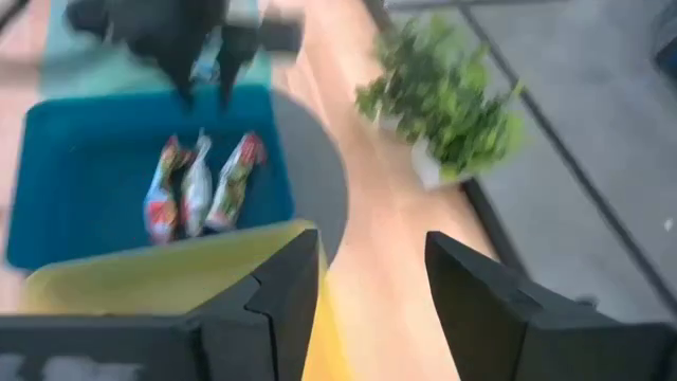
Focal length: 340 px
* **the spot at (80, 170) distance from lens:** 0.405m
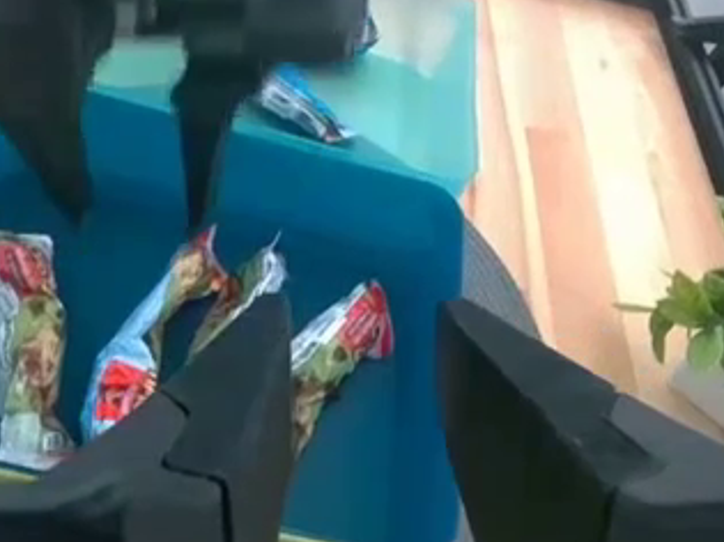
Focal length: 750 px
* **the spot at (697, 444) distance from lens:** 0.067m
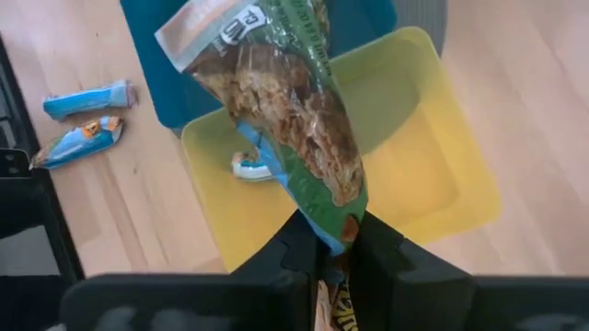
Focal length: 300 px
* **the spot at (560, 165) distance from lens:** 0.304m
